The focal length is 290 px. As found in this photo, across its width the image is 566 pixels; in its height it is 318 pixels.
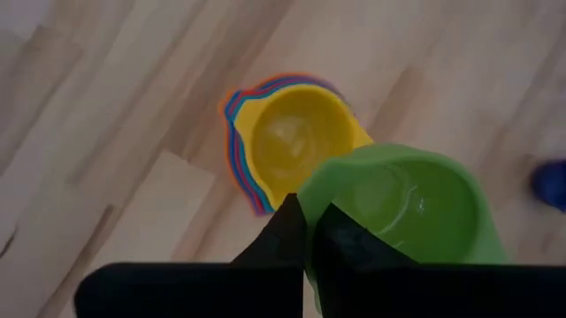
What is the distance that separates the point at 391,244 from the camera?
0.123 meters

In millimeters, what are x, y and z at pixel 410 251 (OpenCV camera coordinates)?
(53, 37, 119)

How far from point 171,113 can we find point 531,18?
351 millimetres

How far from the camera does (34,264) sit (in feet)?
0.604

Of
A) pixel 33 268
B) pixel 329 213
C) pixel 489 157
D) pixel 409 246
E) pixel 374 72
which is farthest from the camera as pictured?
pixel 489 157

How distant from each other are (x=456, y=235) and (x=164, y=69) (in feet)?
0.632

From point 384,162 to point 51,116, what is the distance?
0.198 metres

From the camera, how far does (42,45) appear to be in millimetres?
172

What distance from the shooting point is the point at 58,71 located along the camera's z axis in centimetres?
17.5

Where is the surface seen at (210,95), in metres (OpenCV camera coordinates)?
(-0.052, -0.047, 0.203)

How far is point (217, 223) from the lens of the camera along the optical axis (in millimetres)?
215

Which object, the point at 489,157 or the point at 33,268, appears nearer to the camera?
the point at 33,268

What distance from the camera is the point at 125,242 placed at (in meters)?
0.198

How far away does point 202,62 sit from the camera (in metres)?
0.199

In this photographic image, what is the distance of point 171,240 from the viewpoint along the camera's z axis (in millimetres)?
207

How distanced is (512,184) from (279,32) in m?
0.288

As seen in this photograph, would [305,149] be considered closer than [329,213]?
No

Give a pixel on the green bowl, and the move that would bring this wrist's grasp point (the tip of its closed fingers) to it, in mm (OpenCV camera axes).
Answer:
(407, 208), offset (43, 1, 13)
